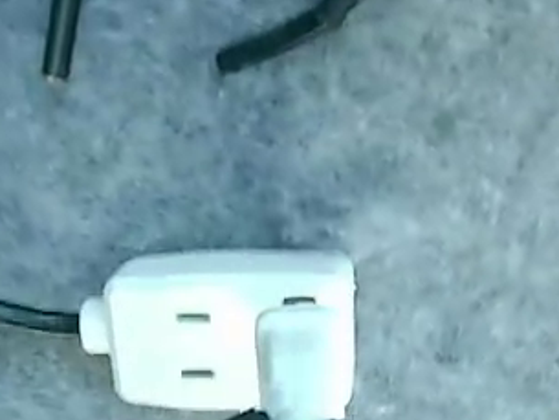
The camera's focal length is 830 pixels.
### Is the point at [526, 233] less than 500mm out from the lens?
yes

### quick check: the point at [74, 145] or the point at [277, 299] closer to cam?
It's the point at [277, 299].

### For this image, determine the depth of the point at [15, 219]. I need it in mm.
Roughly 197mm from the viewpoint.

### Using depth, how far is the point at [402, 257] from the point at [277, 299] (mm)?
approx 42mm

